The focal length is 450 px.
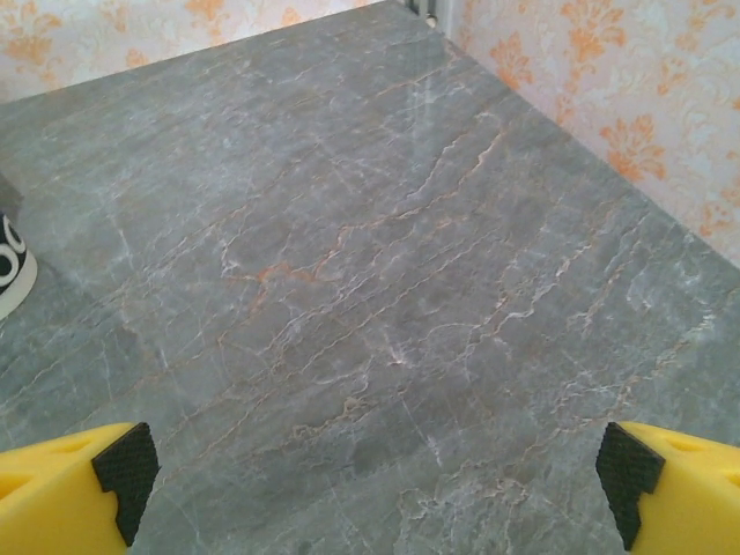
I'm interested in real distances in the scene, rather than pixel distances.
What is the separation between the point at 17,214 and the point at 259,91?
17.7 centimetres

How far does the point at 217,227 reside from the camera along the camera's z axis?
25.3 centimetres

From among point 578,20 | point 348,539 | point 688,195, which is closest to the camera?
point 348,539

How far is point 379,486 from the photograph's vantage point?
0.549ft

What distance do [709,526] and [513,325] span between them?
0.465ft

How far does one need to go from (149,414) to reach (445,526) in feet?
0.418

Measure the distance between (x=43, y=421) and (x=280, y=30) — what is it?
351mm

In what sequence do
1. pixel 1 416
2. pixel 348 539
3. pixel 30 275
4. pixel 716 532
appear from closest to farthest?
1. pixel 716 532
2. pixel 348 539
3. pixel 1 416
4. pixel 30 275

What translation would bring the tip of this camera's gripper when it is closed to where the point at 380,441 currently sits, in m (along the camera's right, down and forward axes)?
(0.002, 0.031, 0.084)

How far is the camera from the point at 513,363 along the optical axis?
19.4cm

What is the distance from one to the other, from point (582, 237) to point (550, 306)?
0.161 feet

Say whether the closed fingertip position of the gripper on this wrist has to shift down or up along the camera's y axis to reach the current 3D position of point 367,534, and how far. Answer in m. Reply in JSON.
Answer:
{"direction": "down", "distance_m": 0.057}

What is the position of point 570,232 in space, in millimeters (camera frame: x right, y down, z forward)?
(103, -21, 237)

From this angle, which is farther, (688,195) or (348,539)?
(688,195)

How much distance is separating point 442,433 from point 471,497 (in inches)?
0.99

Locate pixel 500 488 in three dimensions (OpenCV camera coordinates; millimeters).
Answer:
(46, 79, 165)

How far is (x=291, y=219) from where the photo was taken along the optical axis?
0.254m

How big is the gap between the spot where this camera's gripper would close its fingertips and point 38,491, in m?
0.057

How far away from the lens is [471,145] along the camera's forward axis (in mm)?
285

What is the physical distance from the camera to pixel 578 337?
200mm

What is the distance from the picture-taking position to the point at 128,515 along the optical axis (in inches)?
3.39

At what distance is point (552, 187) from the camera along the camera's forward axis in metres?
0.258

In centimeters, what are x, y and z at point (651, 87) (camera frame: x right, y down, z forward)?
(17.5, -11.8, 28.4)

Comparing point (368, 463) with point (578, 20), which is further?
point (578, 20)

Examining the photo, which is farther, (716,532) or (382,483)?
(382,483)

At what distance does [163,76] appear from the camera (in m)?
0.360

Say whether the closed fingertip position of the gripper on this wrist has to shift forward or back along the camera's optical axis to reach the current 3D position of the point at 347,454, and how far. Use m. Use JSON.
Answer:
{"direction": "forward", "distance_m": 0.082}
